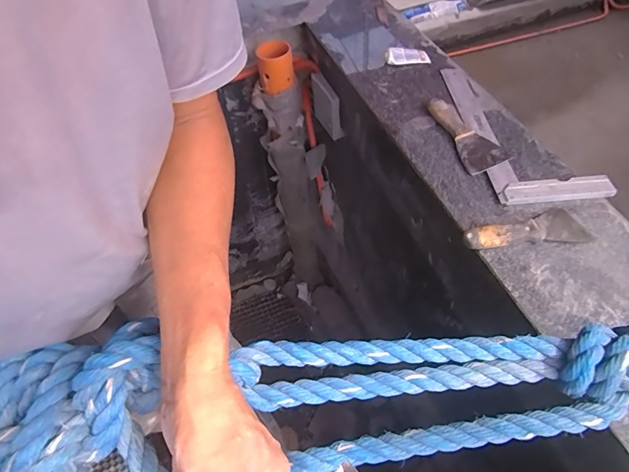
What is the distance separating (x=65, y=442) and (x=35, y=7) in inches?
12.44

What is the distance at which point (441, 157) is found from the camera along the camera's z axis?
67.2cm

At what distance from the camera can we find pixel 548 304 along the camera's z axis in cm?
50.3

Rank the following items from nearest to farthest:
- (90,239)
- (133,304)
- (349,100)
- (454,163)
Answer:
(90,239)
(133,304)
(454,163)
(349,100)

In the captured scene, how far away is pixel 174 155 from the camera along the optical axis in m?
0.34

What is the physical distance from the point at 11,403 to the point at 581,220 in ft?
2.32

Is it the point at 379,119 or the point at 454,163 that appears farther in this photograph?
the point at 379,119

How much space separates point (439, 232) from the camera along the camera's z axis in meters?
0.64

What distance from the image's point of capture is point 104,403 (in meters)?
0.32

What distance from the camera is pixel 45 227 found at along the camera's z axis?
22.5 cm

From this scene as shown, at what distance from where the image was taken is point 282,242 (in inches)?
64.72

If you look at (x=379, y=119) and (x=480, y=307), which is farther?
(x=379, y=119)

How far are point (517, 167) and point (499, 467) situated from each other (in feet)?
2.11

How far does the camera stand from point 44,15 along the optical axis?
0.17 m

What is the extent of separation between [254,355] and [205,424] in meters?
0.10

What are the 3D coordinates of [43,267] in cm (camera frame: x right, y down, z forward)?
(-16.7, 1.9, 24.7)

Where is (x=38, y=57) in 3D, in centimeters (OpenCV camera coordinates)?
(-12.0, -7.8, 17.4)

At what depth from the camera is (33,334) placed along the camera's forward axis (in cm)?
31.0

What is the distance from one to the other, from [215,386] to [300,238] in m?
1.39

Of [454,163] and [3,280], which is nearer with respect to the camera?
[3,280]

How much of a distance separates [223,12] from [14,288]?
0.23 m

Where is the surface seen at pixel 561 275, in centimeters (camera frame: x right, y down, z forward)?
(32.7, 5.2, 52.9)

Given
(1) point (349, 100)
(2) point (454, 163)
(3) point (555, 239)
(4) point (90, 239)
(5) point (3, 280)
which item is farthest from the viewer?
(1) point (349, 100)
